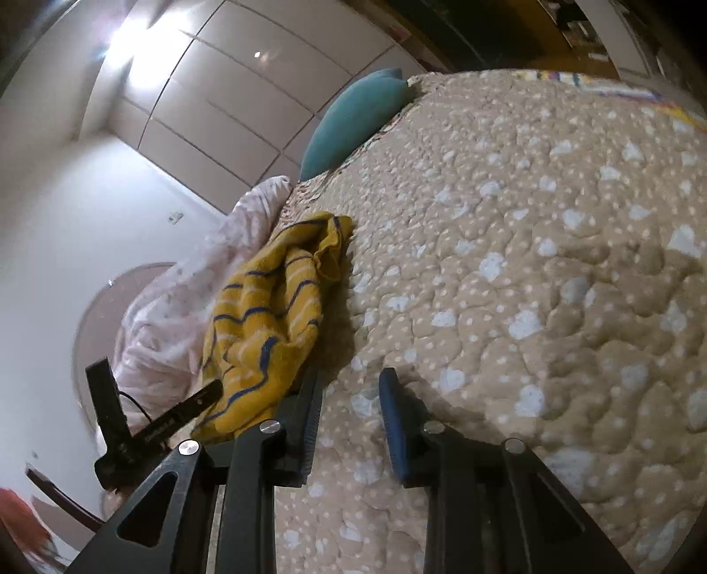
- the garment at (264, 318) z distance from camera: 0.20 m
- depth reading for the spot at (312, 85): 1.49 m
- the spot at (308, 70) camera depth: 1.39 m
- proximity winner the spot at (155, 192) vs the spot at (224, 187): the spot at (155, 192)
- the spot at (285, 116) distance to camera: 1.63 m
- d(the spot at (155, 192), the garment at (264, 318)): 2.14 m
